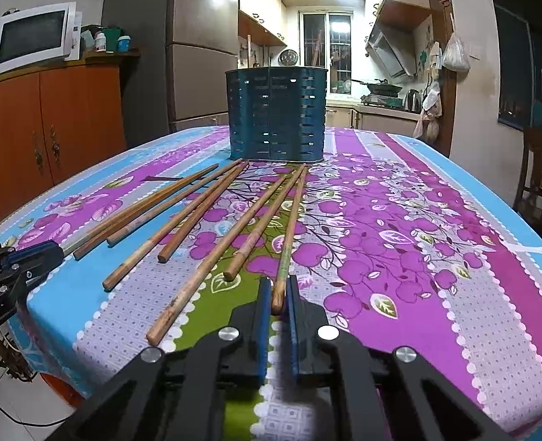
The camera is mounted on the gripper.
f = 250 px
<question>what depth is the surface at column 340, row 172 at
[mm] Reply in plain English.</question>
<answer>317 mm.</answer>
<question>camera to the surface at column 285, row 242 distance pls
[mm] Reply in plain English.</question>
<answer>Around 173 mm.</answer>
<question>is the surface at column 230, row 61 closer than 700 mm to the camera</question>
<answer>no</answer>
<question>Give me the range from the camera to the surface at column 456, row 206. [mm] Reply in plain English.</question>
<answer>About 228 mm.</answer>
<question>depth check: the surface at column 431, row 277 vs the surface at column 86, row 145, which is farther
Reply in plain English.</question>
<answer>My answer is the surface at column 86, row 145.</answer>
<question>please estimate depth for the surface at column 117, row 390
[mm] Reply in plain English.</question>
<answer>About 43 mm from the camera.</answer>
